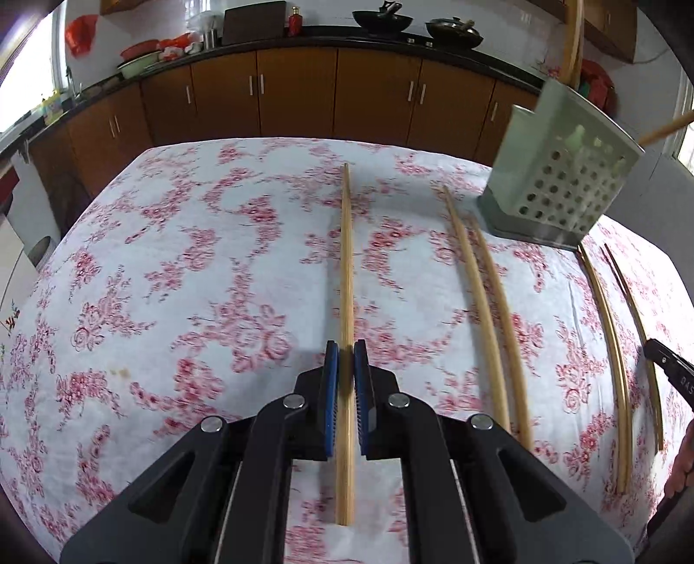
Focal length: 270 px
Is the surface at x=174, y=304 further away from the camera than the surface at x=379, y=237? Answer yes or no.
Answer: No.
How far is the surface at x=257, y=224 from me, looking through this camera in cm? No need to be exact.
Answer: About 19 centimetres.
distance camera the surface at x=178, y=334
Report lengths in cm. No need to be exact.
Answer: About 13 centimetres.
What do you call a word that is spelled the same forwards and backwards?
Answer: It is called a palindrome.
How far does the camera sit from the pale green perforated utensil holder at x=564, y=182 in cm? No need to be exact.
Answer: About 15 centimetres.
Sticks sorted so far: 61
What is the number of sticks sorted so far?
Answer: 61 sticks
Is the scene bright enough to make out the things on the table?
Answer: Yes, it's well lit
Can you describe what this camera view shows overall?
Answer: A black two-fingered gripper reaches over a table covered with a white cloth with a reddish floral print, with a thin wooden stick between its fingers. More sticks and a pale green container with holes are on the right, where part of another gripper and a hand can also be seen. Behind the table is a kitchen with brown cabinets and a dark countertop.
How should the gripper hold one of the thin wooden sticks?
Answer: Gently, near its middle, closing from both sides
